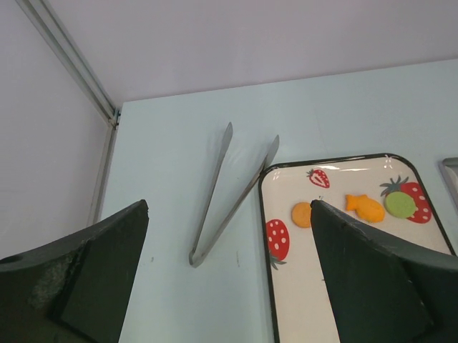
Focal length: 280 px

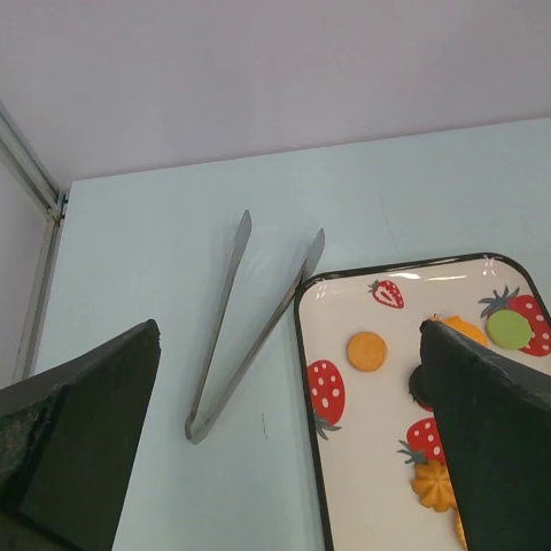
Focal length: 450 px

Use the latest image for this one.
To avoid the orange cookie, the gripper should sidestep left.
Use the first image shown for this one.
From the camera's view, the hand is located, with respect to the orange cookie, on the left.
